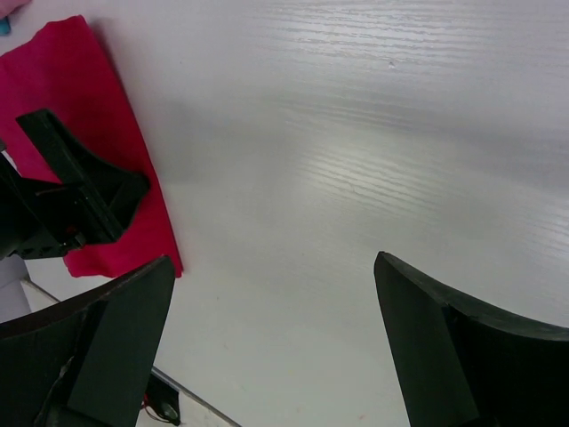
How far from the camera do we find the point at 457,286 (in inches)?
8.51

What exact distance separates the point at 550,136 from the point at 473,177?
3.8 cm

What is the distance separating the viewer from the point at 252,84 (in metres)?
0.236

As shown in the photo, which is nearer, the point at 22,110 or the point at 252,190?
the point at 252,190

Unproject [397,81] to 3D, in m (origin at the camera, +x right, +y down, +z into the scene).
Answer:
(0.060, -0.073, 0.189)

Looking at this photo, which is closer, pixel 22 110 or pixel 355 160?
pixel 355 160

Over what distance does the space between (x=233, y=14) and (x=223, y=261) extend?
198 mm

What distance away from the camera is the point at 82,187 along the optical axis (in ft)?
0.770

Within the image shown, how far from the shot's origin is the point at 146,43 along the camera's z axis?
270mm

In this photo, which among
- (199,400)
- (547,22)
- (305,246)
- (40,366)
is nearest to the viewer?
(40,366)

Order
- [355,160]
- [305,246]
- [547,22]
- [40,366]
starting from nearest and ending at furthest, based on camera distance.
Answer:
[40,366], [547,22], [355,160], [305,246]

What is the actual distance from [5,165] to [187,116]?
12.4 centimetres

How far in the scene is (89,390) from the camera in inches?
3.37

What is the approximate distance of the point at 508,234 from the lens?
19.0 centimetres

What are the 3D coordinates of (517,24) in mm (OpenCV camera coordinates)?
(103, -85, 154)

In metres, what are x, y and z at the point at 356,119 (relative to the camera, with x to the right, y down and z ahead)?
(0.042, -0.057, 0.209)

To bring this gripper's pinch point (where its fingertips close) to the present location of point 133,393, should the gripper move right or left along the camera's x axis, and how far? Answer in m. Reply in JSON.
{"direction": "left", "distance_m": 0.043}

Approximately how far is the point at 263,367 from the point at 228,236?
148mm

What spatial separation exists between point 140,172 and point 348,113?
0.204 metres

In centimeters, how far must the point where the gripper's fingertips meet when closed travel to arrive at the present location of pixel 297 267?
13.2

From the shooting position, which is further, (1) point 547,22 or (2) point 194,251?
(2) point 194,251

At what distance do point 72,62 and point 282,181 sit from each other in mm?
217

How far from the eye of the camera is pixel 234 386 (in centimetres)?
39.8

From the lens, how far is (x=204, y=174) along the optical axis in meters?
0.293

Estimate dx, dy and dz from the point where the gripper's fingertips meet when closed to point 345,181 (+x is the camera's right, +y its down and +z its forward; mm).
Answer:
(43, -41, 79)

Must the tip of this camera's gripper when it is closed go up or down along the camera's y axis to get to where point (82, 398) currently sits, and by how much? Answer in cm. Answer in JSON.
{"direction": "down", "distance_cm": 2.4}

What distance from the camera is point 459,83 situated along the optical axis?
175 millimetres
